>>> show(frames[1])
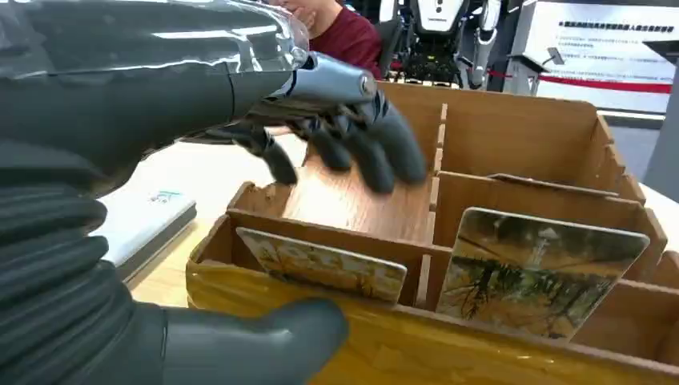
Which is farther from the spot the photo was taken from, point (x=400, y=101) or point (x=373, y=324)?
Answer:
point (x=400, y=101)
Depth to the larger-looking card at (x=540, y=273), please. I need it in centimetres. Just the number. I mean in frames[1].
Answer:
11.8
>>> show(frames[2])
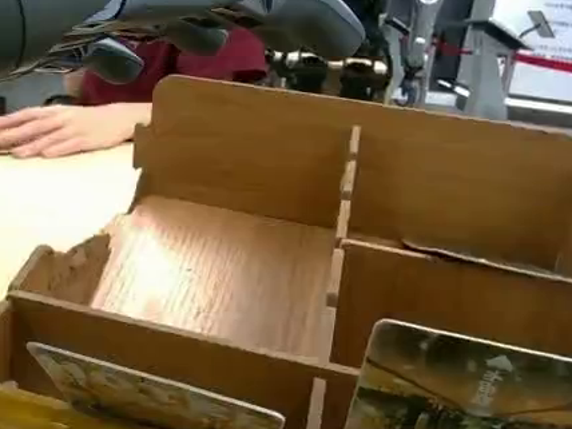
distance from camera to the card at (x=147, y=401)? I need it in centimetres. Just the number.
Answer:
12.4
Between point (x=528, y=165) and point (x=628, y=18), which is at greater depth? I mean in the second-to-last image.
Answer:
point (x=628, y=18)
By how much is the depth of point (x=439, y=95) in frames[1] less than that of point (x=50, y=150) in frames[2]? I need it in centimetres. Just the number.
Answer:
34.5
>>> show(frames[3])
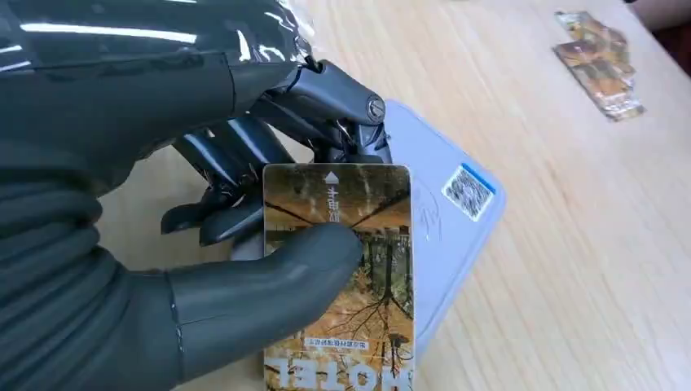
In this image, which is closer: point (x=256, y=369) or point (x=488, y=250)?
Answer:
point (x=256, y=369)
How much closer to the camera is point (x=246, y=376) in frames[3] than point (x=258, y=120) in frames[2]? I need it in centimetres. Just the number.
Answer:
12.6
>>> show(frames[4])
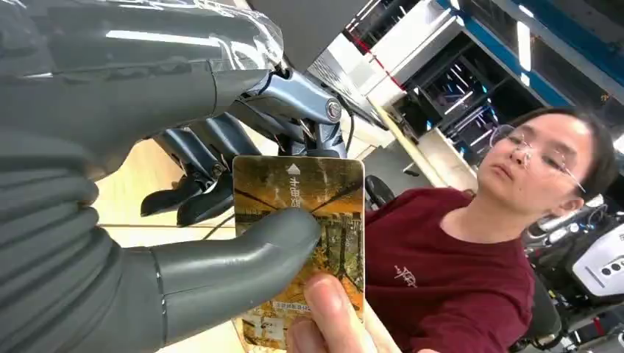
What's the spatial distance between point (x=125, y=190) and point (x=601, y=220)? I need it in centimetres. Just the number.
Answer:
189.0
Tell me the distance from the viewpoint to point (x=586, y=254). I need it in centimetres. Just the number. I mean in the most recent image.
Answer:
140.3
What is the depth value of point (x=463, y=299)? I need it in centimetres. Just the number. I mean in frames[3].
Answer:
16.8
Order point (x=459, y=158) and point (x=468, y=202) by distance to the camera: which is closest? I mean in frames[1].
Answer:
point (x=468, y=202)
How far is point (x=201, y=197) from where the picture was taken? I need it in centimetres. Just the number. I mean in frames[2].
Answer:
27.8
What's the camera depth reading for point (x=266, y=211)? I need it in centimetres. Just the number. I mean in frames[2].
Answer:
27.7
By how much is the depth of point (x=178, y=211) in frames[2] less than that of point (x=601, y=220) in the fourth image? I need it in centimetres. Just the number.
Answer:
117.2
